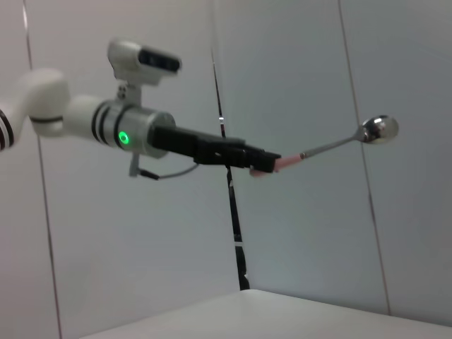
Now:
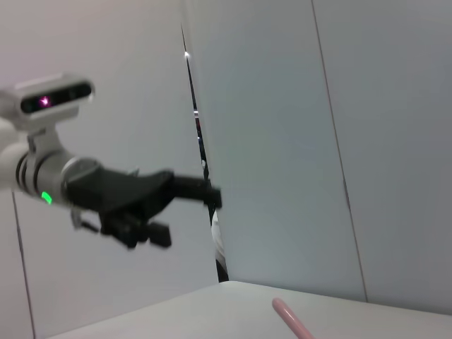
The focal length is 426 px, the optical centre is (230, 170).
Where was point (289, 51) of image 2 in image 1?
[316, 63]
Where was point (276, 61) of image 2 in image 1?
[302, 73]
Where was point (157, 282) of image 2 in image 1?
[180, 287]
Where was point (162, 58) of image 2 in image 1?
[190, 69]
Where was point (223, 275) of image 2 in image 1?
[244, 283]
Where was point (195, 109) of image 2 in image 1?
[220, 115]
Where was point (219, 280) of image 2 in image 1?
[241, 288]
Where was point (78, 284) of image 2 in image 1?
[105, 286]
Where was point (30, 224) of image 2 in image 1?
[61, 227]
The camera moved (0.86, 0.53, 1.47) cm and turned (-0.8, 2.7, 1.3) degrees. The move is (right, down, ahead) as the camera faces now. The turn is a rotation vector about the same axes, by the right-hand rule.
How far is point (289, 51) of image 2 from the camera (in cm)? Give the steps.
In image 1: (316, 63)
Lens distortion: small
With the camera's turn undone = (316, 63) rotated by (0.8, -2.7, -1.3) degrees = (293, 56)
Disparity in y = 56 - 51 = 5 px, too small to triangulate
Depth ~ 78.3 cm
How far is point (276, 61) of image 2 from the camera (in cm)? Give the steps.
In image 1: (302, 73)
Lens distortion: small
With the camera's turn undone = (302, 73) rotated by (0.8, -2.7, -1.3) degrees = (279, 66)
Disparity in y = 66 - 61 = 5 px, too small to triangulate
Depth ~ 81.5 cm
